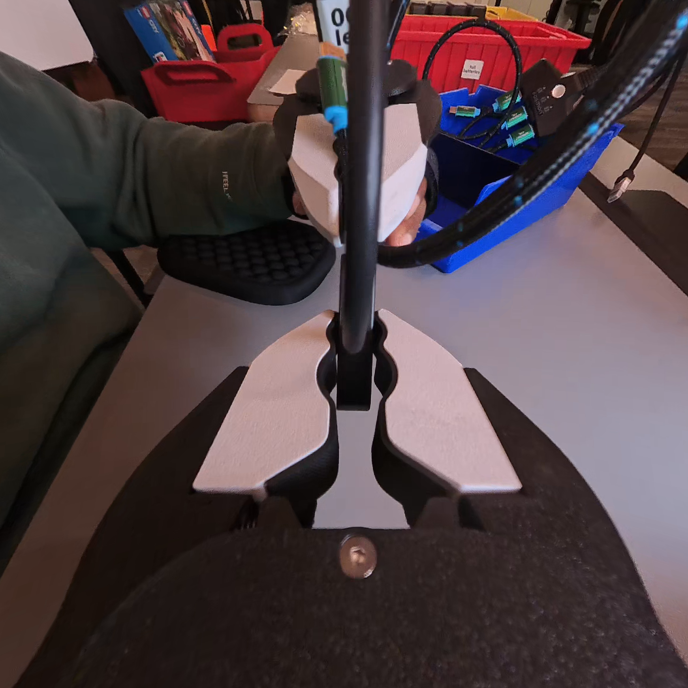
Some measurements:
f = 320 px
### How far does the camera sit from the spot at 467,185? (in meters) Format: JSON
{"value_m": 0.407}

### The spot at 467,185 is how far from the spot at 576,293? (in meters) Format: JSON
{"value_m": 0.195}

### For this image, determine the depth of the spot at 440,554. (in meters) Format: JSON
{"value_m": 0.050}

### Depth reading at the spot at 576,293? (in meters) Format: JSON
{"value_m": 0.326}

